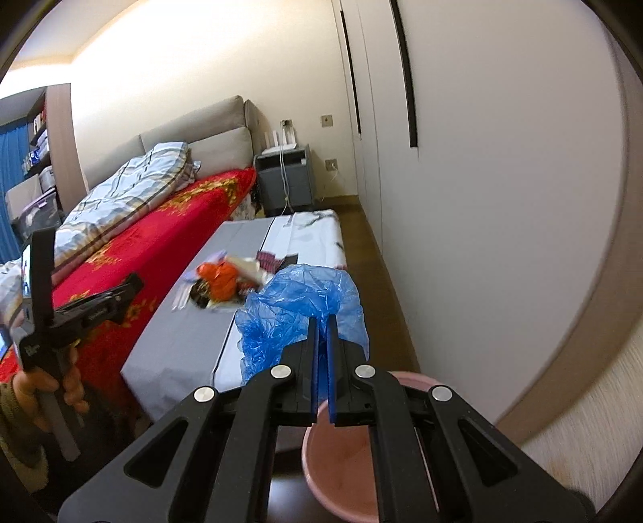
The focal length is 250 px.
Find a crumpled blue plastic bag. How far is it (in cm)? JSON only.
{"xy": [297, 305], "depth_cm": 12.8}
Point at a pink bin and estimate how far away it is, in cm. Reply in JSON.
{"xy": [342, 475], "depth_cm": 39.0}
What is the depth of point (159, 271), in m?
0.579
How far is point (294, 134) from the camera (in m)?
1.617
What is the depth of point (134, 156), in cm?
138.6
